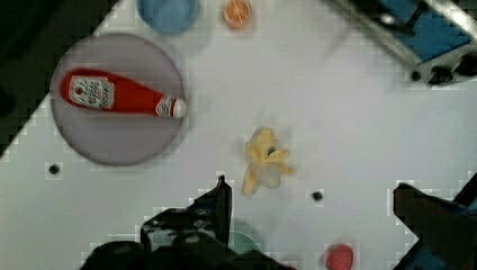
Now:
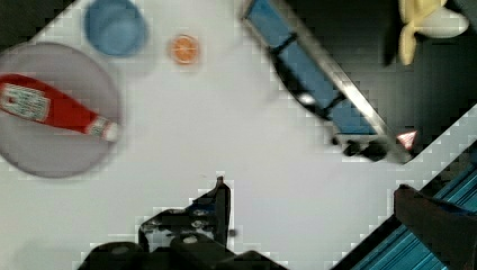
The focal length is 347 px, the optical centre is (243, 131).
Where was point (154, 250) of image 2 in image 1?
on the gripper
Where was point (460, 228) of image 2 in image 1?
on the gripper
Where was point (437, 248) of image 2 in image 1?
on the gripper
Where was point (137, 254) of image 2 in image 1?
on the gripper
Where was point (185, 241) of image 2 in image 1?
on the gripper
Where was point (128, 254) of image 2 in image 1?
on the gripper
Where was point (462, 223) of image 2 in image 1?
on the gripper
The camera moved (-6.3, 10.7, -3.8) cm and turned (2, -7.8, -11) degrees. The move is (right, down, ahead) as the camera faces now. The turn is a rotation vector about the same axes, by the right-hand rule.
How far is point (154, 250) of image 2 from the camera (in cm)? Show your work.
Same point in image 1: it moves with the camera, so can't triangulate
Depth by eye ≈ 10.5 cm
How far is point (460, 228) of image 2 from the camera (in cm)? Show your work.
Same point in image 1: it moves with the camera, so can't triangulate
Depth by eye ≈ 12.1 cm
